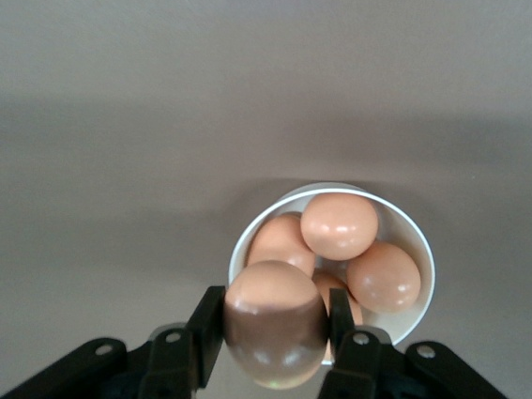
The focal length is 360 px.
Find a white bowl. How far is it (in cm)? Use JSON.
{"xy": [399, 230], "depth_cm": 22.9}
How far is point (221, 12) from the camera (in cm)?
21.0
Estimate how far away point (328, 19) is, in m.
0.210
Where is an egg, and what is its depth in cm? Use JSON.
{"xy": [382, 276], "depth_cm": 21.3}
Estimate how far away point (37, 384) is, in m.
0.094
